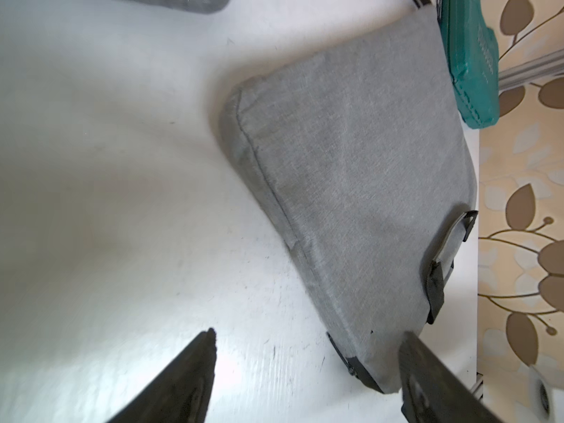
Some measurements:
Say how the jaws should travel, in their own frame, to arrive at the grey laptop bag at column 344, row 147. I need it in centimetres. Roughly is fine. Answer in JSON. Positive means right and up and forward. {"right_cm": 3, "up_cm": 4, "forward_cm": 13}
